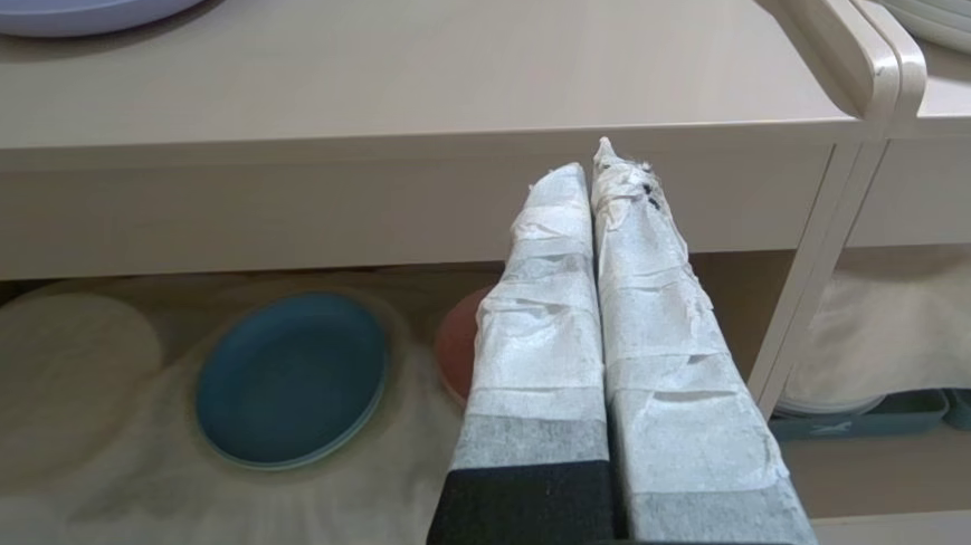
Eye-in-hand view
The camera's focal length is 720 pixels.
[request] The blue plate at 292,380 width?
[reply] 7.6 inches.
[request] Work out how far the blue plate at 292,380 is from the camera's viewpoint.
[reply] 28.2 inches.
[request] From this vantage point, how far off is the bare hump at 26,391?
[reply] 28.1 inches.
